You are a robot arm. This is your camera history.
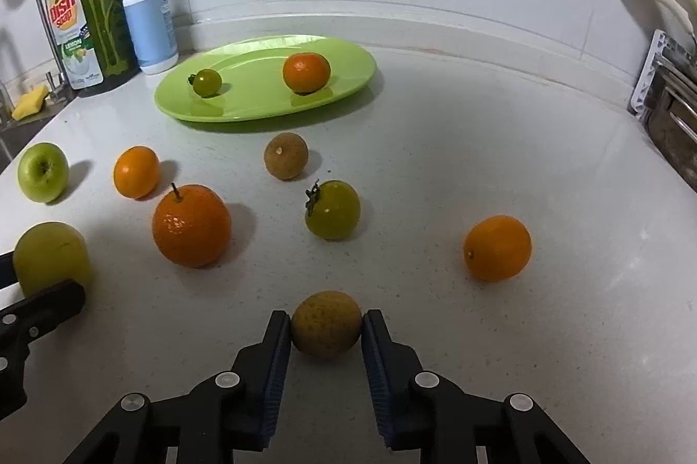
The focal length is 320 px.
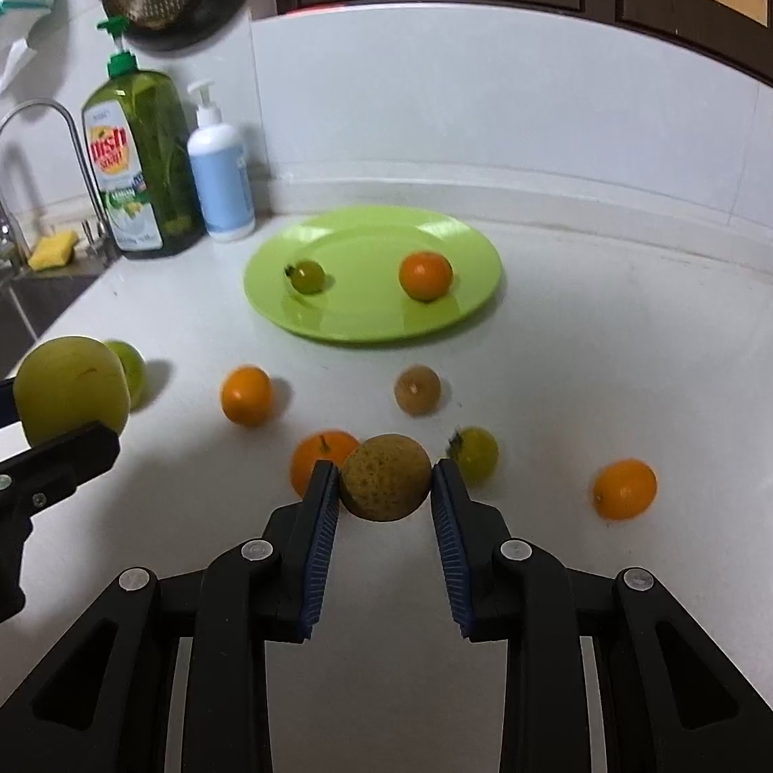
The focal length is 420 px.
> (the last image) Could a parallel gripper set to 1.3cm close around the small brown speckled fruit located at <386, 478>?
No
